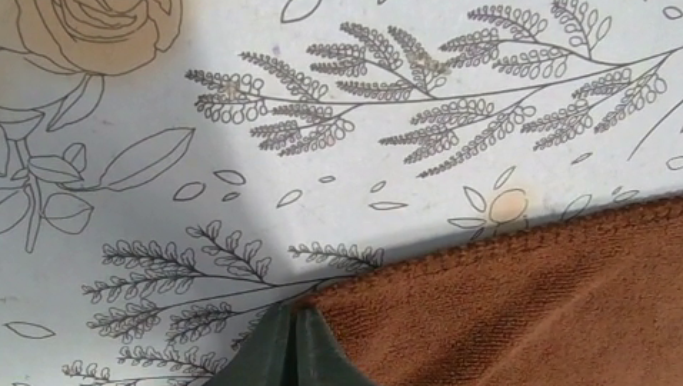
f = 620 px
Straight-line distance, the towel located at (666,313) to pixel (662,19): 105 millimeters.
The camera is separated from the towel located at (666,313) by 203 millimeters.
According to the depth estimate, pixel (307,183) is 132 millimeters from the camera.
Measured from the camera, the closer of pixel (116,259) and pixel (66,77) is pixel (66,77).
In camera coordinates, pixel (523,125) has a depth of 144 millimeters.
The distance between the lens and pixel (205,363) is 150 millimeters.
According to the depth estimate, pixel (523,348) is 184 millimeters from the camera.
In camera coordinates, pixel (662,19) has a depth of 142 millimeters.
